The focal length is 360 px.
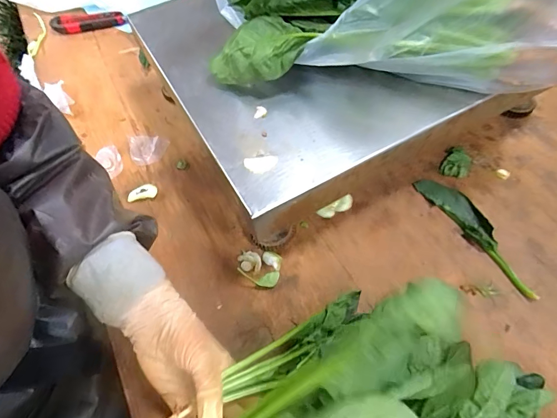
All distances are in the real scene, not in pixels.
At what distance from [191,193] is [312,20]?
0.264m

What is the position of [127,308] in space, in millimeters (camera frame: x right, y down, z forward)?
(-127, 83, 299)

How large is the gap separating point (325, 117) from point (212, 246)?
0.211 metres

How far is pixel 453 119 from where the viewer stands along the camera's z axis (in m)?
0.382

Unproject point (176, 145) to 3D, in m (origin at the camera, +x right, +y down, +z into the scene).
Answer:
(-0.156, -0.097, 0.549)

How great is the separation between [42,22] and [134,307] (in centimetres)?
70.7

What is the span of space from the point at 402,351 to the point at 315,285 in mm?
150

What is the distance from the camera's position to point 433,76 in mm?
379

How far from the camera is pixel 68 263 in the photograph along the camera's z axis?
283 millimetres

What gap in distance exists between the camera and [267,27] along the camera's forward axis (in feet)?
1.279

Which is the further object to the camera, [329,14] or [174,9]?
[174,9]

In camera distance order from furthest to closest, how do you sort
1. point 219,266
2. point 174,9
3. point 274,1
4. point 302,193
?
1. point 174,9
2. point 219,266
3. point 274,1
4. point 302,193

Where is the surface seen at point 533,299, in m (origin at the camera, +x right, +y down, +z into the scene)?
(0.282, 0.101, 0.395)

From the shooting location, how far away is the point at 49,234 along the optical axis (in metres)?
0.272

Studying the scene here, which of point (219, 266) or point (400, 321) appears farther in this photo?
point (219, 266)

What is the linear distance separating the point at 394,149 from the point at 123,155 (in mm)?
388

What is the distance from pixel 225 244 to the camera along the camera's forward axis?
455mm

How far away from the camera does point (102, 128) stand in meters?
0.570

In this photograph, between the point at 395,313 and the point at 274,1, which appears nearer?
the point at 395,313

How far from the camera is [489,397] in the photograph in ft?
0.994

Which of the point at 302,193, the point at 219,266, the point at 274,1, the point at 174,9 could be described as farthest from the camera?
the point at 174,9

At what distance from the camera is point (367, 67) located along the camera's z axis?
1.303ft

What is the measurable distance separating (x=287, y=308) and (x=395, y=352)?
0.151m
